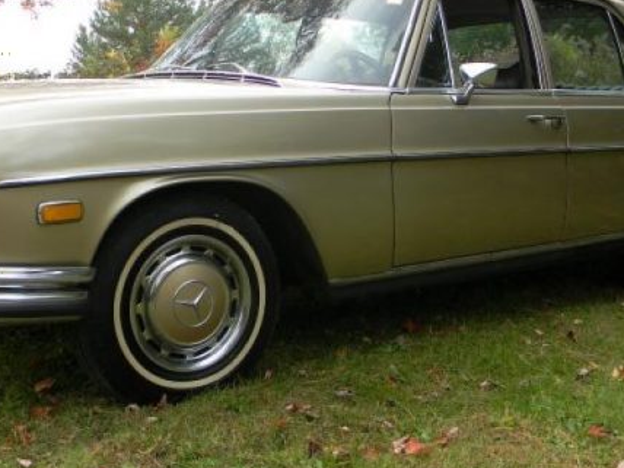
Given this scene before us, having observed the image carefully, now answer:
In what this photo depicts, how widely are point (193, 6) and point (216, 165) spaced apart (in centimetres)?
2782

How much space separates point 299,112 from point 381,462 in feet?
4.58

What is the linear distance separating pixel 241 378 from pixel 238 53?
5.12 feet

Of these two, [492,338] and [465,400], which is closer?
[465,400]

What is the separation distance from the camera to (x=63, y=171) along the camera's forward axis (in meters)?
2.92

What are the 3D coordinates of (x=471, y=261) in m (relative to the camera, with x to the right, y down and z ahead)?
(0.74, 0.13, 4.18)

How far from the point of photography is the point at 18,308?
285 centimetres

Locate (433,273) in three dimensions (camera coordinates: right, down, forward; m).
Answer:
(0.55, 0.18, 4.04)

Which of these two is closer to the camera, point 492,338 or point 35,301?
point 35,301

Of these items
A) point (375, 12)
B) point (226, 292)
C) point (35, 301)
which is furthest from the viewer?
point (375, 12)

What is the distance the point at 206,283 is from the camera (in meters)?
3.31

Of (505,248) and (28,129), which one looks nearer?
(28,129)

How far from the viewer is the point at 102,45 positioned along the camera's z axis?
27.6 meters

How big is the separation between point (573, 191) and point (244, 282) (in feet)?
6.75

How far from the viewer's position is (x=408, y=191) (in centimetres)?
386

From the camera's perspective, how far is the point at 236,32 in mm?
4291

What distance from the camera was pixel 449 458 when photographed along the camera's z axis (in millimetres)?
2963

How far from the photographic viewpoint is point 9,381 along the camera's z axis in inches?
139

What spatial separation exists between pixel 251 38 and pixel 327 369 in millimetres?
1593

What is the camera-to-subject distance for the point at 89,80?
12.3 feet

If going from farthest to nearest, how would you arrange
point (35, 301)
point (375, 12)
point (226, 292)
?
point (375, 12), point (226, 292), point (35, 301)

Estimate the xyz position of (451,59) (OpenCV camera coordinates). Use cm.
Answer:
(64, -81, 410)

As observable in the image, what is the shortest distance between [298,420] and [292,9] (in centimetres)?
199
